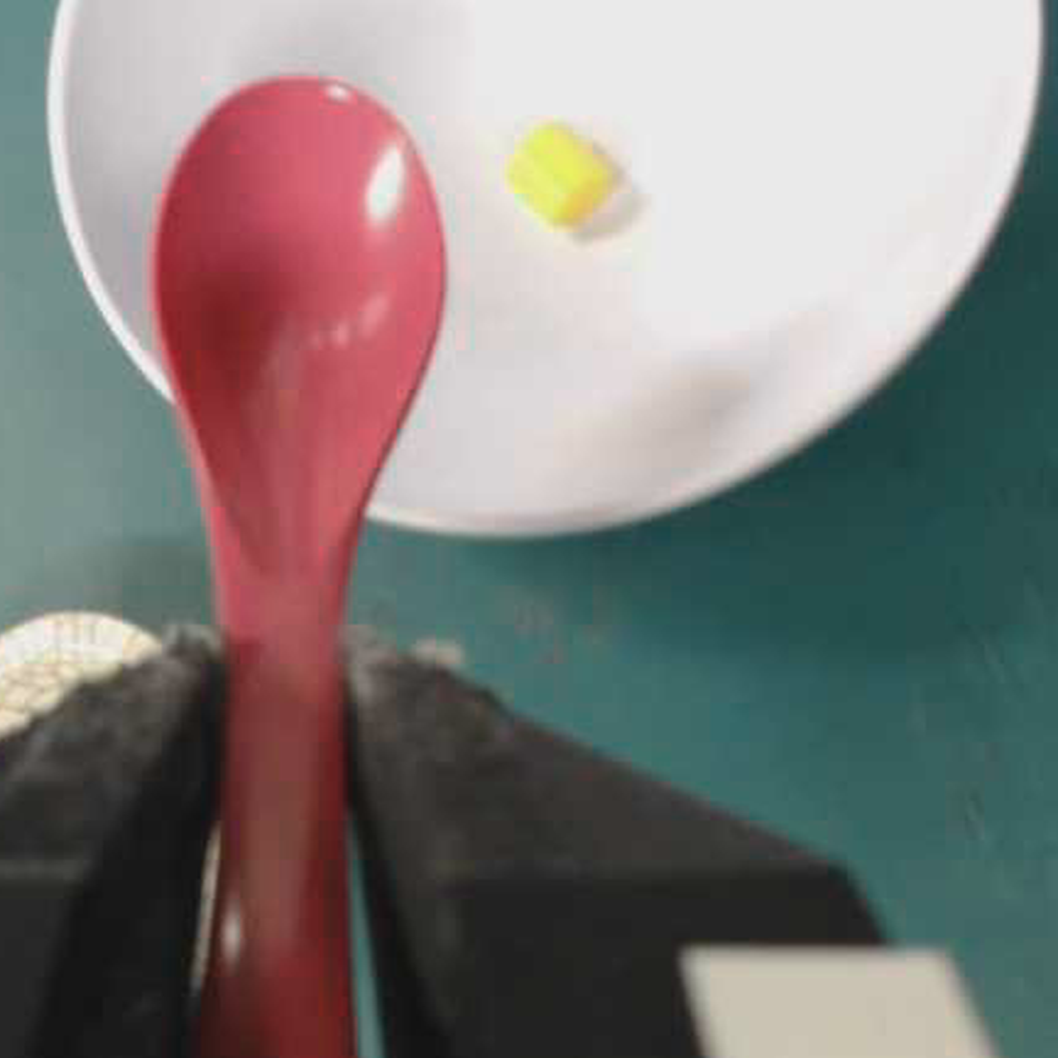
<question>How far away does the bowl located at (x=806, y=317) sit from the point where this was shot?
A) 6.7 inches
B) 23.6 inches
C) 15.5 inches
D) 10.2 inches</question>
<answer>D)</answer>
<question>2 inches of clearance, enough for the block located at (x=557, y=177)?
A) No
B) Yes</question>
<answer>B)</answer>
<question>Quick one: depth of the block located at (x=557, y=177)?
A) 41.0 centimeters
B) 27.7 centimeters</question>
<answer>B)</answer>
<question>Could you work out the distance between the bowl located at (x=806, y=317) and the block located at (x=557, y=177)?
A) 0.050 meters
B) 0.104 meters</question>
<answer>A)</answer>
